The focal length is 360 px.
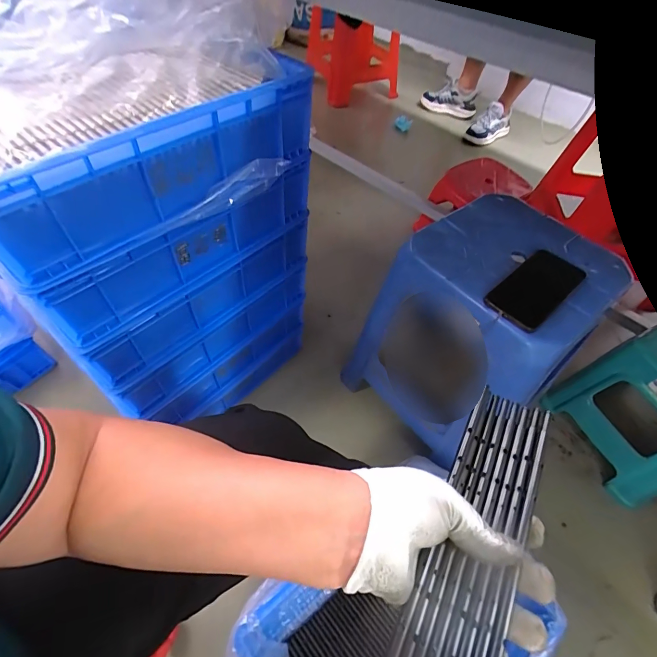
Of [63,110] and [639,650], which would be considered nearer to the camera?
[63,110]

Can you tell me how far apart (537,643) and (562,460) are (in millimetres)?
698

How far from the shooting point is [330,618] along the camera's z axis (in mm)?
613

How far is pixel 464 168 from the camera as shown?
105.9cm

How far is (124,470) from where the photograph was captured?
0.239 meters

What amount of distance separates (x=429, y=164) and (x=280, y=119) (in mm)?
1350

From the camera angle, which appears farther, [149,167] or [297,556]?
[149,167]

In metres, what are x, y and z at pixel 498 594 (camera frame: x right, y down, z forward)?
(0.108, 0.170, 0.232)

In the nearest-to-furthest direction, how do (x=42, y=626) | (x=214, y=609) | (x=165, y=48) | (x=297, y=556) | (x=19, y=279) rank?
(x=297, y=556)
(x=42, y=626)
(x=19, y=279)
(x=165, y=48)
(x=214, y=609)

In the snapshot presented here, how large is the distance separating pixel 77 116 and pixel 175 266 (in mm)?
185

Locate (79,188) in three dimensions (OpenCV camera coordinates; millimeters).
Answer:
(-232, -130, 338)

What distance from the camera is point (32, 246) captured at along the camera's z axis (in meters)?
0.341

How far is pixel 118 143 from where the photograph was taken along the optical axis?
13.01 inches

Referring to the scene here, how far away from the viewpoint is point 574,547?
708 mm

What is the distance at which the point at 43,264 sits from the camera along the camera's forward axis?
0.354 metres

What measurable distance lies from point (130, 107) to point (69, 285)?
0.215 meters

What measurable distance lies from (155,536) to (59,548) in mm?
82

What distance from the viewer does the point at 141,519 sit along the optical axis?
0.223m

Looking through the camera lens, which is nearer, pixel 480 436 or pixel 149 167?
pixel 480 436

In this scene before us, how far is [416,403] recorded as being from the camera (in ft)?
2.582

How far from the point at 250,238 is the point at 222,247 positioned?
0.042m

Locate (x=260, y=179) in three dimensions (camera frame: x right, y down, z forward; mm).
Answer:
(-86, -189, 462)

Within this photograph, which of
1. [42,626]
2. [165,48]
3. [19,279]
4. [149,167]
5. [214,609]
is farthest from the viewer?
[214,609]
